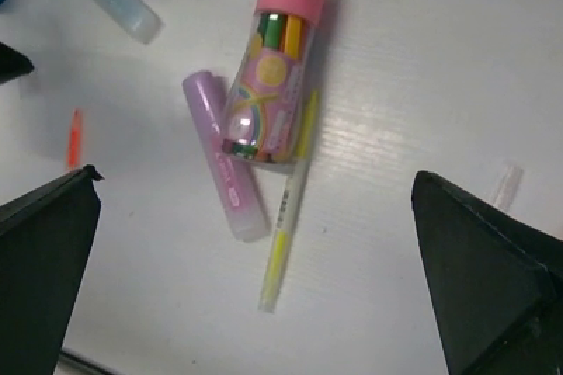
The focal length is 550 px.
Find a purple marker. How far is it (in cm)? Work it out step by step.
Location: (215, 153)
Endpoints: (197, 72), (253, 241)
Apparent span = √((253 − 197)² + (241 − 72)²) = 178 px
Real span ≈ 12.0 cm
Depth = focal length × real span ÷ apparent span = 550 × 12.0 ÷ 178 = 37.1 cm
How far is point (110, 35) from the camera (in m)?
0.43
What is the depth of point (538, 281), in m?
0.08
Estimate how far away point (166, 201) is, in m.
0.39
